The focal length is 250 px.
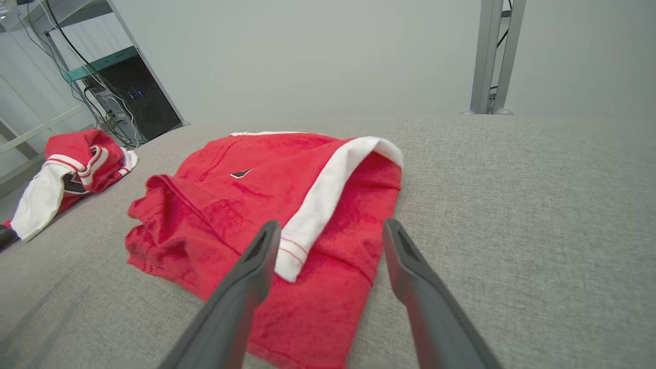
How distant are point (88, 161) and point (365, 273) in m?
0.425

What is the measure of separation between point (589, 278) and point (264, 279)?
164mm

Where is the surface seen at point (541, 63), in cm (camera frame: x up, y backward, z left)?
(25.6, -44.4, -39.2)

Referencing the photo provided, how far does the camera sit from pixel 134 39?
30.67 inches

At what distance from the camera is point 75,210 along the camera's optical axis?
0.339m

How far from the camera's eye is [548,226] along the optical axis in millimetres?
152

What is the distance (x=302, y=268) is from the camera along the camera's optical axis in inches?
5.25

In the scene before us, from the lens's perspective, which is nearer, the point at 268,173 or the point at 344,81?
the point at 268,173

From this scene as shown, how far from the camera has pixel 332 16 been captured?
0.530 m

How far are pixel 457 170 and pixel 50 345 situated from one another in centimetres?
35.5

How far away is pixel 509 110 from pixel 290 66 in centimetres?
51.8

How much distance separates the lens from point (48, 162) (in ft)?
1.109

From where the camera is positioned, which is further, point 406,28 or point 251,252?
point 406,28

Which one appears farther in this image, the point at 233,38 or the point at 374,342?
the point at 233,38

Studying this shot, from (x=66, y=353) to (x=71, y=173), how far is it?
0.881ft

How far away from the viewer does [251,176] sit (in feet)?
0.544

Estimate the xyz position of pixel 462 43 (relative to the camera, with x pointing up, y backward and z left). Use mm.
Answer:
(306, -472, -259)

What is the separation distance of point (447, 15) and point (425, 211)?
0.469 metres

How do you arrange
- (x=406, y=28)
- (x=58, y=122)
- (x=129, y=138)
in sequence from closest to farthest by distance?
(x=406, y=28)
(x=129, y=138)
(x=58, y=122)

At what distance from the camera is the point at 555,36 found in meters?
0.408

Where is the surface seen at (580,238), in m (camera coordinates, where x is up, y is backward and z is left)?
(-0.021, -0.142, -0.148)

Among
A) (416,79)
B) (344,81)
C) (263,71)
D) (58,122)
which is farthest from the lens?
(58,122)

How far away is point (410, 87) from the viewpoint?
56.5 cm
